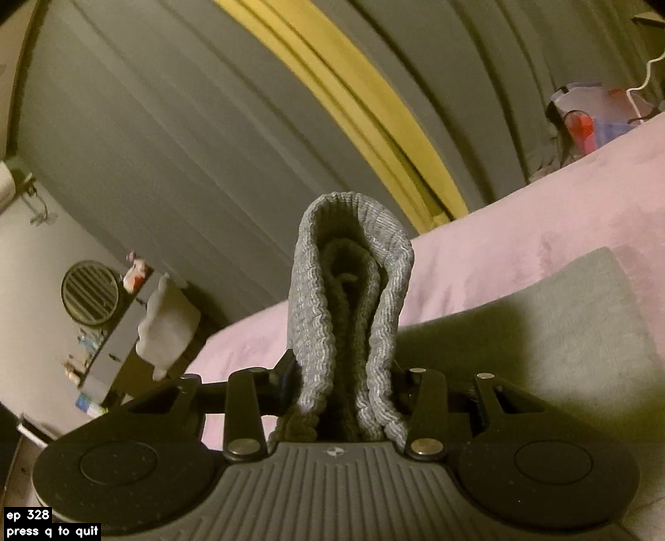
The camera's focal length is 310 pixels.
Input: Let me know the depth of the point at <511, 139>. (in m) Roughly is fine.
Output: About 0.97 m.
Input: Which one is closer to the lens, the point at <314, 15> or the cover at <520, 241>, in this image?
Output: The cover at <520, 241>.
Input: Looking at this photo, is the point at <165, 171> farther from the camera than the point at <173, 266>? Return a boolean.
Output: False
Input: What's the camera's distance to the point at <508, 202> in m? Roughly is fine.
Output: About 0.43 m.
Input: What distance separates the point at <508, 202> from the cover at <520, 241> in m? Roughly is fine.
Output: About 0.11 m.
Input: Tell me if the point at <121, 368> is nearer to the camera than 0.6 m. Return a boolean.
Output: False
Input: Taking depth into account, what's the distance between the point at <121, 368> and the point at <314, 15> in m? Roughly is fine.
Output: About 1.88 m.
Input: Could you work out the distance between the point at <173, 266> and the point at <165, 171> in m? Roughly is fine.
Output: About 0.64 m.
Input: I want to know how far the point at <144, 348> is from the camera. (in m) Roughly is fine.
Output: About 1.34 m.
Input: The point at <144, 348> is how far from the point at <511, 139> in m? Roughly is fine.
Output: About 1.92 m.
